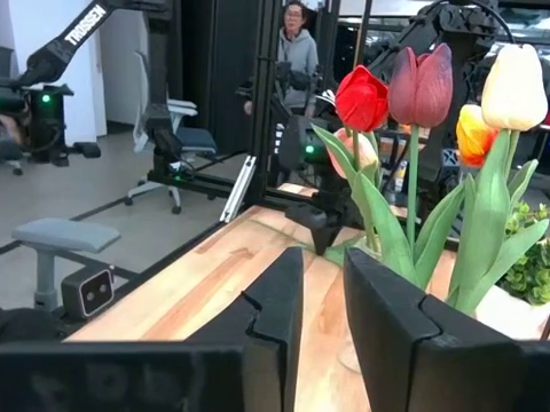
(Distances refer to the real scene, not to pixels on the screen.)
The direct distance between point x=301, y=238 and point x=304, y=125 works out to 9.3 inches.
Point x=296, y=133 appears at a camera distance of 20.1 inches.
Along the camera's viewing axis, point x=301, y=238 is 26.6 inches out.
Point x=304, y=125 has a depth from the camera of 20.2 inches.
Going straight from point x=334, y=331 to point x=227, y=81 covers 130.7 inches.
